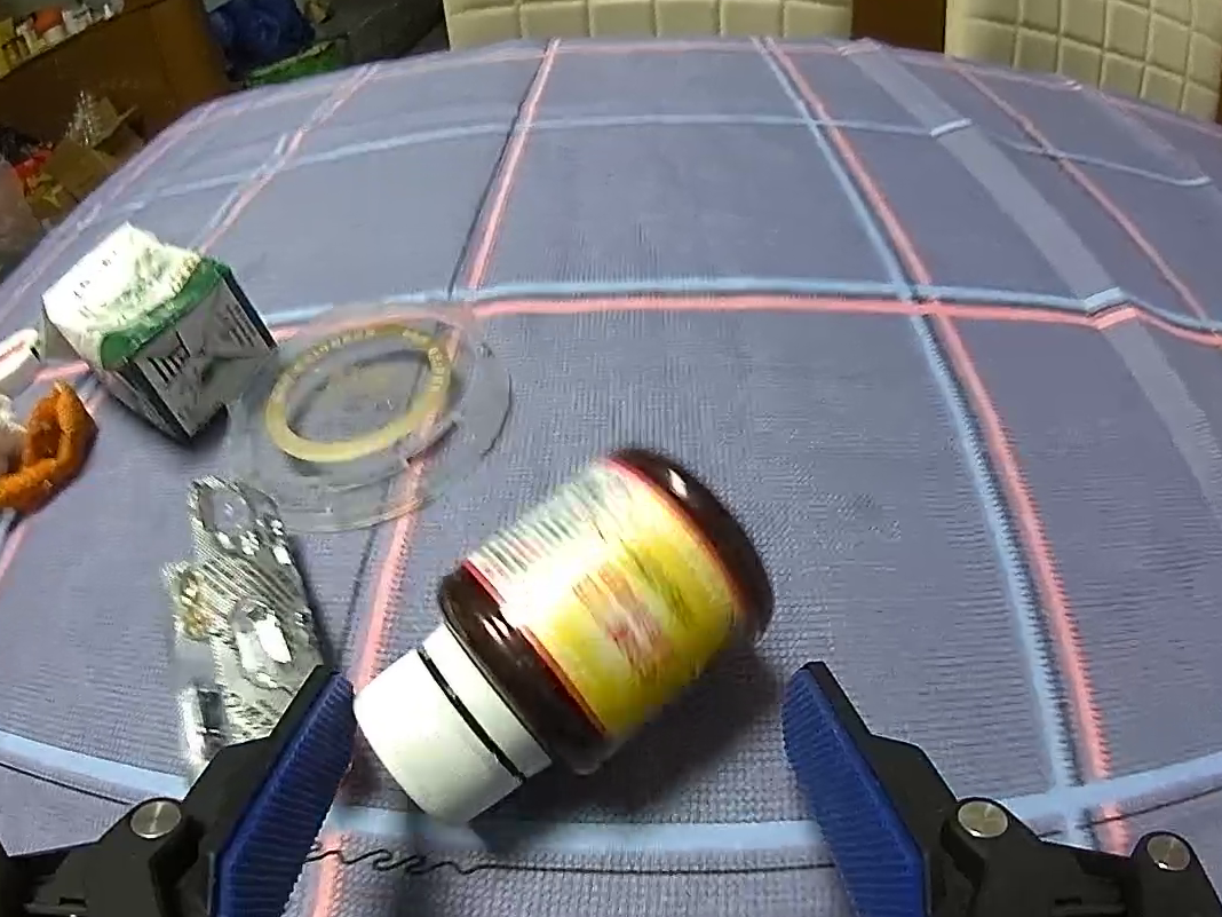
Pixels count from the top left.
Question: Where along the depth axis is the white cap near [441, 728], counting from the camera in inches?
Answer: 3.9

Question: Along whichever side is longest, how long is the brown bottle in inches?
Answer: 2.7

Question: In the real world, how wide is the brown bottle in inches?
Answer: 1.5

